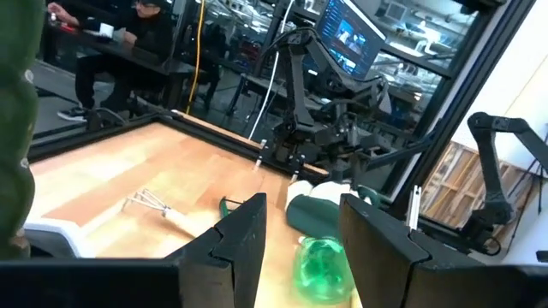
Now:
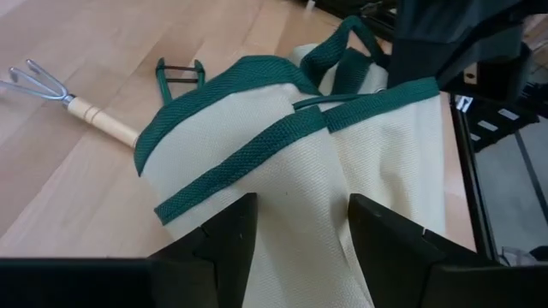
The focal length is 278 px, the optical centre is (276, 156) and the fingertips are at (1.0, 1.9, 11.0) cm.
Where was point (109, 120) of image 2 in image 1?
[190, 222]
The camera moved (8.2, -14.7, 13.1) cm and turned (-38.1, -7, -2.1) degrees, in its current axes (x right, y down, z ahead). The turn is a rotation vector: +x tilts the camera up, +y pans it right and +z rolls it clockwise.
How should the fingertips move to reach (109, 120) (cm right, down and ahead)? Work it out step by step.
In image 1: (190, 222)
Lens distortion: small
Without the rotation = (190, 222) rotated by (38.1, 7, 2.1) degrees = (223, 26)
Disparity in x = 223 - 109 = 114 px
Pixels from centre = 223 - 276 = -53 px
Depth = (focal length × move right - pixels from centre × move ahead) / disparity = (278 × 8.2 - (-53) × 13.1) / 114 = (2279.6 - (-694.3)) / 114 = 2973.9 / 114 = 26.1 cm
Right of the camera ≈ -15.9 cm
Down from the camera ≈ -3.5 cm
From the fingertips = (right, down, depth) - fingertips = (-15.9, -3.5, 26.1) - (1.0, 1.9, 11.0) = (-16.9, -5.4, 15.1) cm
Between the fingers? no
